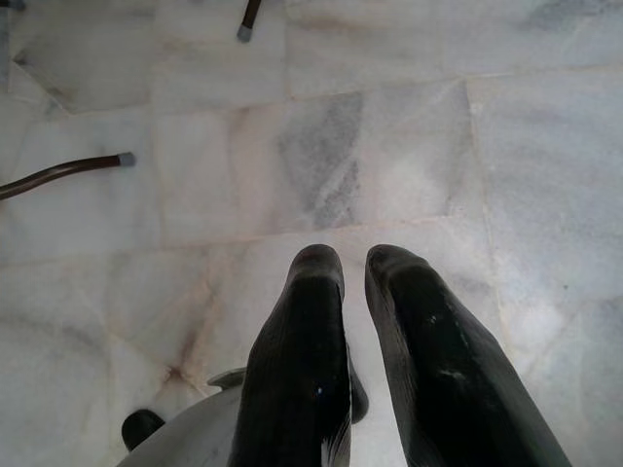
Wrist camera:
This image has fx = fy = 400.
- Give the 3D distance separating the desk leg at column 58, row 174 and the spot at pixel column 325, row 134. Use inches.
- 19.4 inches
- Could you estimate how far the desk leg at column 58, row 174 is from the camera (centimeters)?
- 70.9 centimeters
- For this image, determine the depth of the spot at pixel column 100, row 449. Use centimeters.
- 67.4 centimeters
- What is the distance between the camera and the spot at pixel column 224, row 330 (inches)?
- 26.9 inches
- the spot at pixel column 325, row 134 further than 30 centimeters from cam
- Yes
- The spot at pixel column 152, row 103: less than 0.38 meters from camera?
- No
